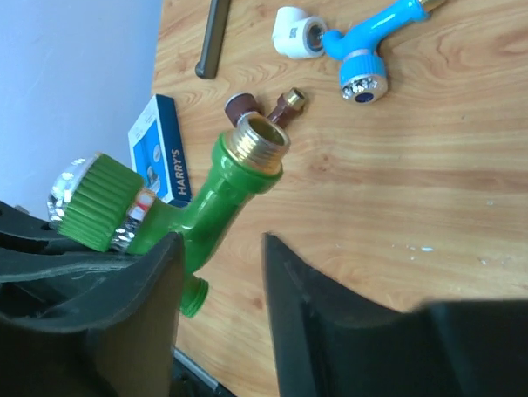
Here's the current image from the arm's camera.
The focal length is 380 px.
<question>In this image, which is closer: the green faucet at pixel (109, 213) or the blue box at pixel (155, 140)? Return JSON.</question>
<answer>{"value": "green faucet"}</answer>
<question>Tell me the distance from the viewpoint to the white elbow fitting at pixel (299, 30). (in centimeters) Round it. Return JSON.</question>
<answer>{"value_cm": 36}</answer>
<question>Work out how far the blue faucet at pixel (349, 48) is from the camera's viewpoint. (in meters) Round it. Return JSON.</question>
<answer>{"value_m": 0.33}</answer>
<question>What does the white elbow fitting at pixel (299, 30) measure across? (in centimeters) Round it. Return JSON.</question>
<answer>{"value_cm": 5}</answer>
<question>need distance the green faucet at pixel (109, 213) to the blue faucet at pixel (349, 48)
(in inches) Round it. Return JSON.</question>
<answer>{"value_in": 11}</answer>
